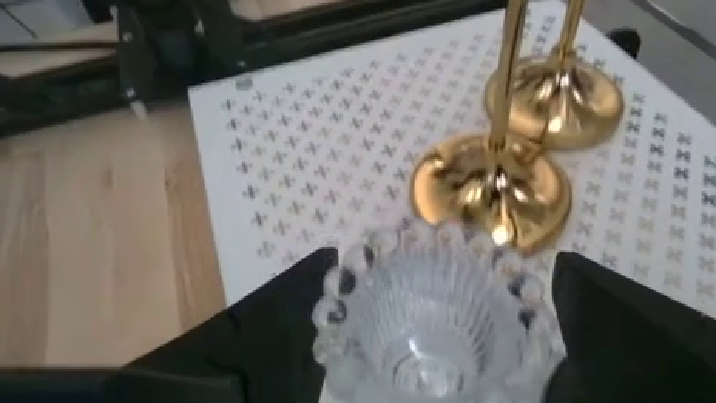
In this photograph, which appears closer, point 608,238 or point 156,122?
point 608,238

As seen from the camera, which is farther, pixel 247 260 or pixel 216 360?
pixel 247 260

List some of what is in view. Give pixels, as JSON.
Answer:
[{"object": "clear glass candle holder", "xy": [423, 337]}]

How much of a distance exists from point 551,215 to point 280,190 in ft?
0.37

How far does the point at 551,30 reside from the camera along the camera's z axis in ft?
0.92

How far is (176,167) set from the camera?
0.46 m

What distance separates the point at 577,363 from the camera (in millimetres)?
88

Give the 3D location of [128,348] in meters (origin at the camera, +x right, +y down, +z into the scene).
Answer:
(-0.154, 0.099, 0.356)

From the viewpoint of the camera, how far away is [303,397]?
0.08m

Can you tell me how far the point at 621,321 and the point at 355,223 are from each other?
137 millimetres

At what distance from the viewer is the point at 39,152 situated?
496mm

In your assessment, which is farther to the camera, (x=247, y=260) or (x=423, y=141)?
(x=423, y=141)

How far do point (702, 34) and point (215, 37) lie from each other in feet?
6.98

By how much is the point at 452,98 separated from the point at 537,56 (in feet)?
0.17

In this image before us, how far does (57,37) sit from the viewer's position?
0.62 metres

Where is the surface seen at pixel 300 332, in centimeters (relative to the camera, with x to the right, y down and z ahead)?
(-0.9, 2.0, 7.9)

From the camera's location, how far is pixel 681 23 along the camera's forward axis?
1.95 m

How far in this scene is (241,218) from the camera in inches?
8.32
